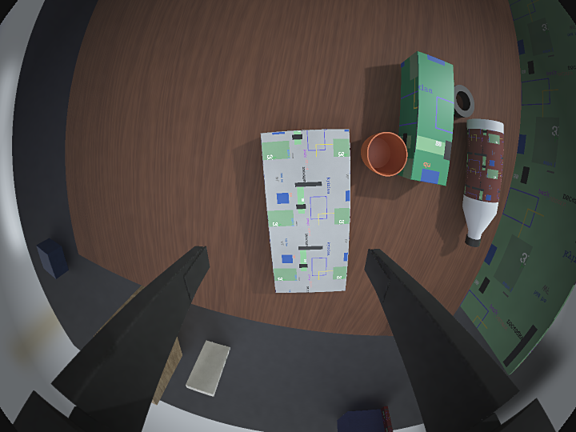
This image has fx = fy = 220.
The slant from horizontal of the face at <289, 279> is 0 deg.
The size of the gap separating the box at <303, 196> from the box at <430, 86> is 7.4 cm.
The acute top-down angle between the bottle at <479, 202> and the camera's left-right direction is 87 deg.
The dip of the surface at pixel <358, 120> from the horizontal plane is 0 deg.
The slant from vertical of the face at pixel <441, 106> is 90 deg.
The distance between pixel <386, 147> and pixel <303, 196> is 13.8 cm.
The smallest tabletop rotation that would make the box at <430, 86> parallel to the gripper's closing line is 87 deg.
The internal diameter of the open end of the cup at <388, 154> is 5.1 cm.
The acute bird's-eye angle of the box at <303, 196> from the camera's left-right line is 86 deg.
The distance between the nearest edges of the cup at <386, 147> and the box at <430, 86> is 0.6 cm.
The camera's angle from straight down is 19 deg.
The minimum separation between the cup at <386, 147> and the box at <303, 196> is 1.8 cm.
